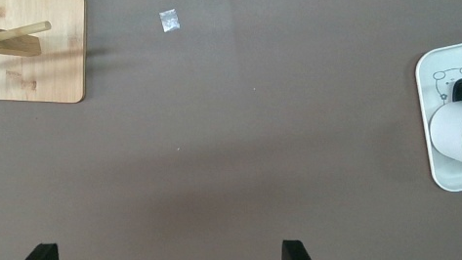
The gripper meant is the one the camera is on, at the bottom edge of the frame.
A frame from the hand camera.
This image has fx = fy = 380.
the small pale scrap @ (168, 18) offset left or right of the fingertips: 3.2 centimeters left
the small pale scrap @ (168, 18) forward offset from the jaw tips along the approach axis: 41.3 centimeters
